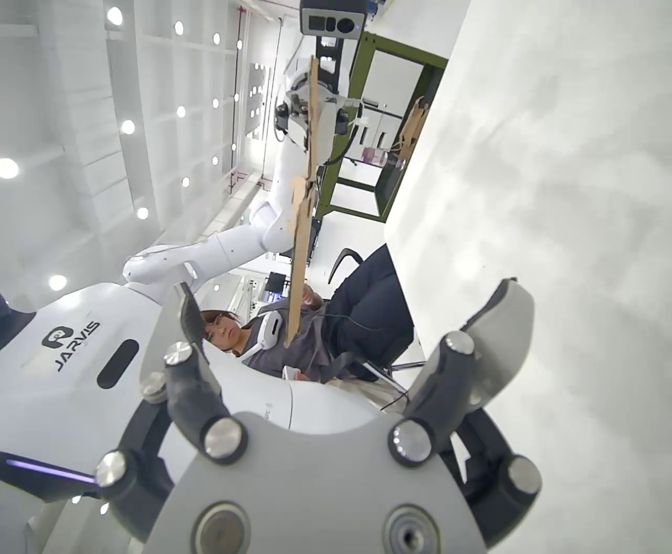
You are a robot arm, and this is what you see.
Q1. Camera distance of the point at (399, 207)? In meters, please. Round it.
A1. 0.6 metres

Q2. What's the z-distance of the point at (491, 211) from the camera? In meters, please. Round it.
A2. 0.3 metres

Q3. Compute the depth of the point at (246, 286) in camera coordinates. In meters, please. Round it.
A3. 6.2 metres

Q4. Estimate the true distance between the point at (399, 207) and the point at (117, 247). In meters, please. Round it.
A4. 5.5 metres

